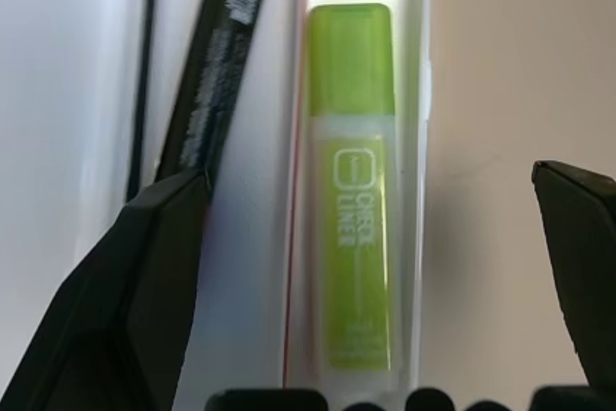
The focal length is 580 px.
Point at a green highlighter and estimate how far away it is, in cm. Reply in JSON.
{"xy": [353, 184], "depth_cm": 16.4}
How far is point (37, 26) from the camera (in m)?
0.151
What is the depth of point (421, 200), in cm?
17.5
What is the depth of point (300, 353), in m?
0.166
